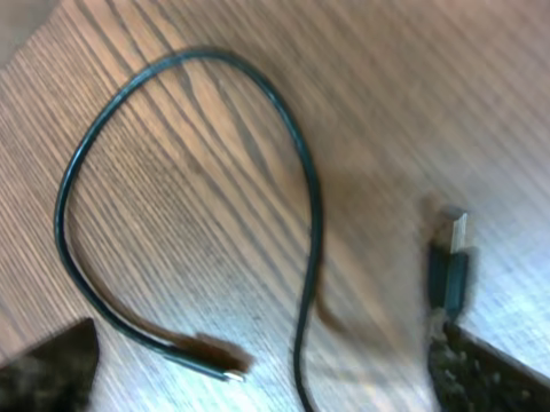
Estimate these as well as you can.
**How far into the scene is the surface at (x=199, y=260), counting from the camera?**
About 16.3 cm.

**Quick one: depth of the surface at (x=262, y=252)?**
About 15.6 cm.

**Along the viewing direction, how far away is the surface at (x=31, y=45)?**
About 17.8 cm.

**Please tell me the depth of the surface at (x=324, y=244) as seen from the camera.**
About 15.0 cm.

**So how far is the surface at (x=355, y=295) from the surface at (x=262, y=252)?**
About 4.1 cm.

